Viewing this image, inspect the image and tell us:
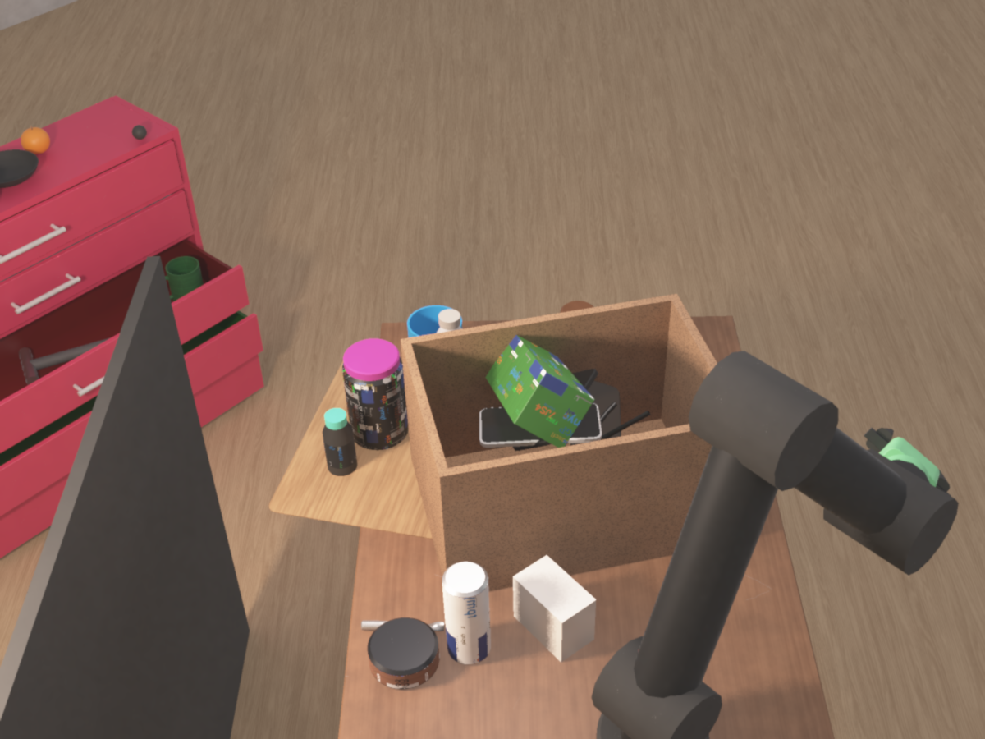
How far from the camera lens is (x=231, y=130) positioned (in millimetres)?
4104

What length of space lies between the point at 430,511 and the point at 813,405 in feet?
2.073

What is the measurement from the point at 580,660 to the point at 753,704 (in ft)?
0.684

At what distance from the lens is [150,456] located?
1873mm

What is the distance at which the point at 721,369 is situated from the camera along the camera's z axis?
3.866 ft

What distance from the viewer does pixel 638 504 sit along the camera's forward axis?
154.9cm

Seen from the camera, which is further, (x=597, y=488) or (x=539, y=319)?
(x=539, y=319)

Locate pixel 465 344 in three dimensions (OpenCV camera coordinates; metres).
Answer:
(-0.036, -0.033, 1.647)

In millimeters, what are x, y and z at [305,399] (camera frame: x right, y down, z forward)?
(-461, 74, 3086)

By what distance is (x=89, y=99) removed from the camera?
429.0 centimetres

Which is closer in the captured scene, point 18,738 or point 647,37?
point 18,738

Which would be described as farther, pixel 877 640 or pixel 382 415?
pixel 877 640

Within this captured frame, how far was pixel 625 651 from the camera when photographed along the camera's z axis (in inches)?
52.88

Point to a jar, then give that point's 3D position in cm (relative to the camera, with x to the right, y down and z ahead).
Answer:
(375, 393), at (-16.0, 3.3, 171.3)

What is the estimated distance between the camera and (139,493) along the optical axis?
1.811 meters

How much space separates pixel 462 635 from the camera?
146.5cm

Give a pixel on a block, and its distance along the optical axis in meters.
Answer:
(554, 608), 1.473 meters

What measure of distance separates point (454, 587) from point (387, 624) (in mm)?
134

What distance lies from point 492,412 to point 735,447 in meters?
0.518
